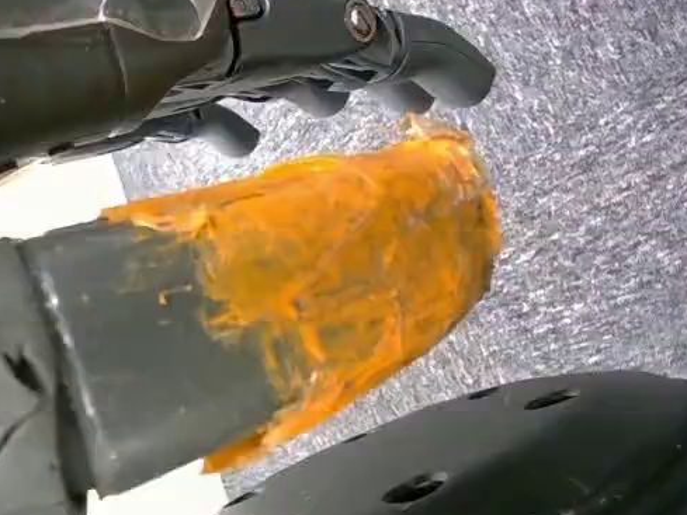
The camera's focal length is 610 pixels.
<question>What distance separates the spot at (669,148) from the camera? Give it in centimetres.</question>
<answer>42.9</answer>
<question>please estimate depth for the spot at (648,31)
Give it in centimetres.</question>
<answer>42.5</answer>
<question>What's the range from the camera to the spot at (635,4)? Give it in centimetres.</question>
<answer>42.7</answer>
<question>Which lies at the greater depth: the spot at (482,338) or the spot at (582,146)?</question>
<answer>spot at (482,338)</answer>
